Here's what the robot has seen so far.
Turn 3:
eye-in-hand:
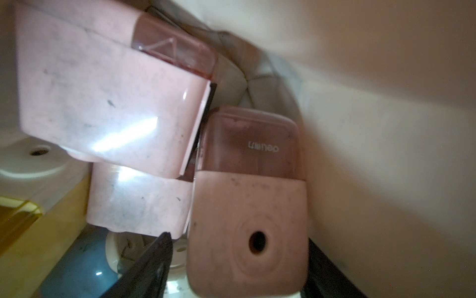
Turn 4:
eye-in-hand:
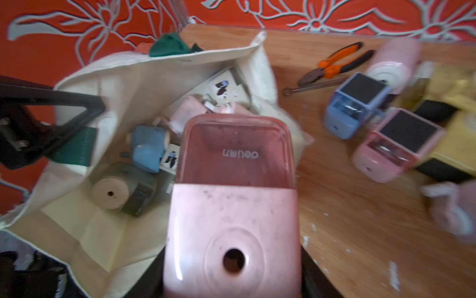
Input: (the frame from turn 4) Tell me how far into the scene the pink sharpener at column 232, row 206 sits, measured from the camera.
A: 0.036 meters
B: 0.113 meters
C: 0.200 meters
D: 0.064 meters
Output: D: 0.064 meters
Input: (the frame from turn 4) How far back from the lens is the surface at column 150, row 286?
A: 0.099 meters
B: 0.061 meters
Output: B: 0.061 meters
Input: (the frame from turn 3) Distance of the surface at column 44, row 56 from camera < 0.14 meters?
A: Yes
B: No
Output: A: Yes
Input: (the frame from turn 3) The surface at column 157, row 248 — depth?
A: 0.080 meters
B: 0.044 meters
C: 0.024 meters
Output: A: 0.080 meters
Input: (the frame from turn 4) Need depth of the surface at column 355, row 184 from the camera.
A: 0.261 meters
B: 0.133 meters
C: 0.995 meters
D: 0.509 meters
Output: A: 0.261 meters
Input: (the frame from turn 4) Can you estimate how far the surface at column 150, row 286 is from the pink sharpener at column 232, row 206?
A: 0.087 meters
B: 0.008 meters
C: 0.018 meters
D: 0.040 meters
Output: D: 0.040 meters
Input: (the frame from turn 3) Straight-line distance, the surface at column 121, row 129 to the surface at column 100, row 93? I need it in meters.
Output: 0.015 meters
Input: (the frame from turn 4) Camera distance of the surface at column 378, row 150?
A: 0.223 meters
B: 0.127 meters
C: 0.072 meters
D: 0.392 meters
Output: A: 0.223 meters
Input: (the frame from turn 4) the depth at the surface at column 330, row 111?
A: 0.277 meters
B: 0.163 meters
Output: A: 0.277 meters
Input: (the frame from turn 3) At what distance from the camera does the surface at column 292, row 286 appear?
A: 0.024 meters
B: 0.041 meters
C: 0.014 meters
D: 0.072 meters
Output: D: 0.072 meters
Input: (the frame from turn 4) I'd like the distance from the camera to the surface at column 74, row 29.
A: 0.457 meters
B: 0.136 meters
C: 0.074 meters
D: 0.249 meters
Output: A: 0.457 meters
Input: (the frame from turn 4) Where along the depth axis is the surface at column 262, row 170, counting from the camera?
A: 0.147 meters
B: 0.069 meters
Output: B: 0.069 meters
